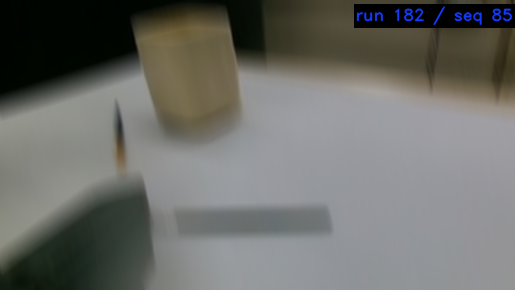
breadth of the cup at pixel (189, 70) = 0.101 meters.
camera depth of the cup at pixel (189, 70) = 0.385 meters.
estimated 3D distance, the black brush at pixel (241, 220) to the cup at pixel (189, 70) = 0.187 meters.
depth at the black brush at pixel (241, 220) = 0.281 meters.
